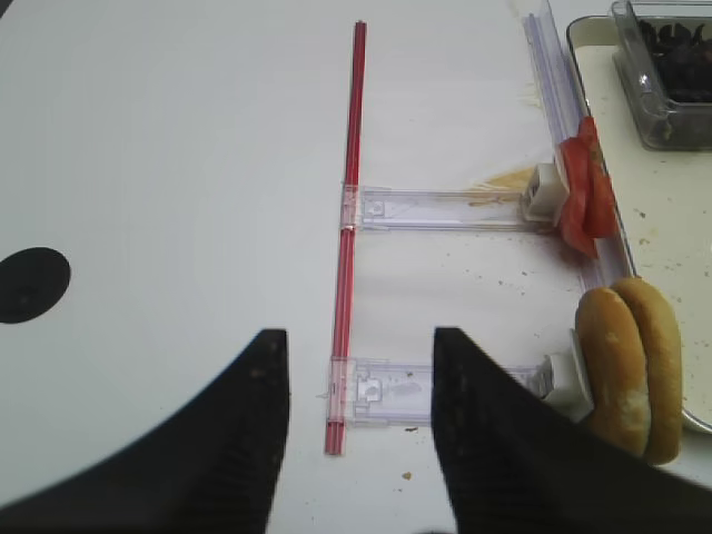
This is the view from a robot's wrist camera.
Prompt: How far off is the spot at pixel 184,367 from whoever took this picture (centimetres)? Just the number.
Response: 34.4

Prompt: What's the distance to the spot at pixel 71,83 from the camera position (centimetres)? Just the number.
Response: 49.8

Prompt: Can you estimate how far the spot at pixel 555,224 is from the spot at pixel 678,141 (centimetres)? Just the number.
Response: 13.8

